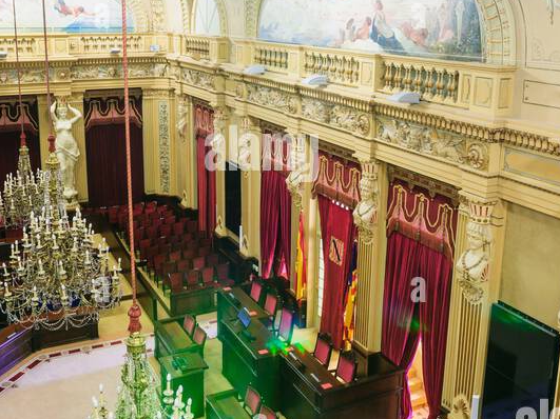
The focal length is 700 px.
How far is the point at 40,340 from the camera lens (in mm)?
12075

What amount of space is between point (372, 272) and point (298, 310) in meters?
2.70

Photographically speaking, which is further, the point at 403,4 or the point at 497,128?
the point at 403,4

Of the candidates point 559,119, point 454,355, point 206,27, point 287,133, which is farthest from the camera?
point 206,27

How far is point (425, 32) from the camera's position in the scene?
8.82 m

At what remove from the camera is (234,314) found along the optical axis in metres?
12.0

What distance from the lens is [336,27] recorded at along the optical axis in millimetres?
10767

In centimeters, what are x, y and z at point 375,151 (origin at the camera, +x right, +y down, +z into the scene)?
(129, -80, 948)

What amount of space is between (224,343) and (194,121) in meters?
6.77

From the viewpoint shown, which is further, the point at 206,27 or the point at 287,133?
the point at 206,27

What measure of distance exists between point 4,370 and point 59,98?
24.2ft

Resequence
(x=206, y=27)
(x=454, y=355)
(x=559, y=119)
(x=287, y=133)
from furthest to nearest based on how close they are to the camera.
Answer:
(x=206, y=27), (x=287, y=133), (x=454, y=355), (x=559, y=119)

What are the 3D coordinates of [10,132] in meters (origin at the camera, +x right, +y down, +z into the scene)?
(-6.48, -1.86, 16.45)

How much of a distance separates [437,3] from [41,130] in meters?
11.3

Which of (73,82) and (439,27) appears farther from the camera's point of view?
(73,82)

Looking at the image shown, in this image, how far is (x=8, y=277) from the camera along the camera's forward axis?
8.04 metres

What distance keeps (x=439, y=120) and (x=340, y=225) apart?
3195 mm

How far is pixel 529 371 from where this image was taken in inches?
297

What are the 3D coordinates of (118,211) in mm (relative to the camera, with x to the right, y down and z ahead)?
(-4020, 34, 17147)

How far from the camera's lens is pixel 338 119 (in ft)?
33.3

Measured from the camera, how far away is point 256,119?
13071 mm

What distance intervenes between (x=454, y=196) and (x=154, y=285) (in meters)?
7.31

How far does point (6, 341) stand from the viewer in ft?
37.3
